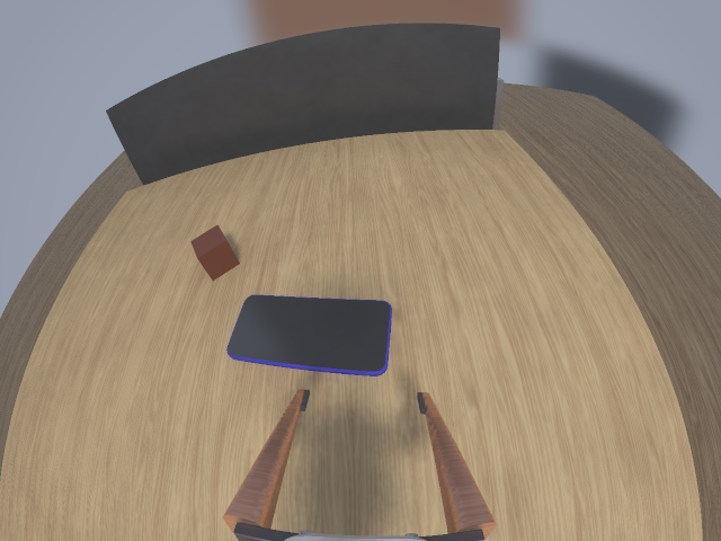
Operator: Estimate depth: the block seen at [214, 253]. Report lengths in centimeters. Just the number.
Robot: 31.9
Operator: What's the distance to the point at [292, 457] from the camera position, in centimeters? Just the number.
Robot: 20.2
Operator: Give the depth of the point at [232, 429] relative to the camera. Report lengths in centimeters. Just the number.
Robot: 21.9
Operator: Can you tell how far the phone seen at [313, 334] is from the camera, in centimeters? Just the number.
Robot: 26.8
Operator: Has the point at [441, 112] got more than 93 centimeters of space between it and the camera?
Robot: no
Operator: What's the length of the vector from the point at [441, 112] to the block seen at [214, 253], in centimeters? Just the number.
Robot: 55.7
